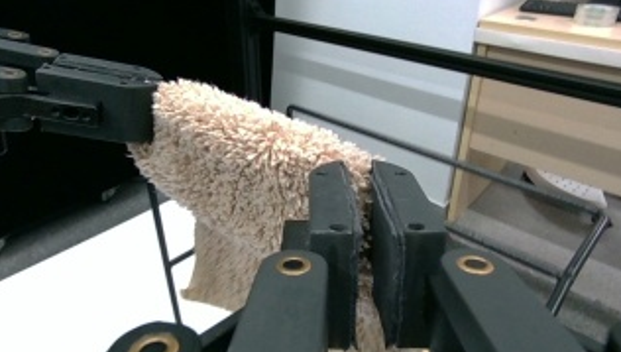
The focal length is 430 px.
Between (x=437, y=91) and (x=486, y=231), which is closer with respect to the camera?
(x=437, y=91)

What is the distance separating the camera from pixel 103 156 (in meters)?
1.65

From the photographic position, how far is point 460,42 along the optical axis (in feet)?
4.12

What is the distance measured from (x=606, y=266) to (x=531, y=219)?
0.919ft

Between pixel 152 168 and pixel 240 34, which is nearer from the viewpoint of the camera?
pixel 152 168

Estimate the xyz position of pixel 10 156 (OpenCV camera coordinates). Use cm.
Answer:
(-97.4, -6.4, 139.9)

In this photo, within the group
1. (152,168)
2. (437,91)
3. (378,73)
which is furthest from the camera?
(378,73)

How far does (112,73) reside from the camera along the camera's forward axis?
0.17 meters

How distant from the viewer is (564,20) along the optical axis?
1.19 meters

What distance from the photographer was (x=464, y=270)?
0.218 feet

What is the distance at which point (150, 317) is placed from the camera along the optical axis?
465mm

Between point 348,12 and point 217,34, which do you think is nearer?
point 348,12

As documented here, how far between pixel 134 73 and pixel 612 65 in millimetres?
1196

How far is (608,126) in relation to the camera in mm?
1128

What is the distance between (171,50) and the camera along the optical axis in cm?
149.8

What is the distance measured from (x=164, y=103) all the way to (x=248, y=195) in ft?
0.17

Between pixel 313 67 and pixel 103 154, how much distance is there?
0.88 meters

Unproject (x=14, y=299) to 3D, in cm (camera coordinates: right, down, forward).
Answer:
(-33.4, 14.0, 48.9)

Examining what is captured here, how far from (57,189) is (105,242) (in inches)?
46.64

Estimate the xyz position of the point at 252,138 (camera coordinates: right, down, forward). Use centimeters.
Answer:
(-1.9, -1.2, 13.8)

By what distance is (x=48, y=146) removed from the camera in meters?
1.49

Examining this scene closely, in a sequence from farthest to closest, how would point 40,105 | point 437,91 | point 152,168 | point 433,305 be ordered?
point 437,91 → point 152,168 → point 40,105 → point 433,305

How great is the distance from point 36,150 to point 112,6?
56.0cm
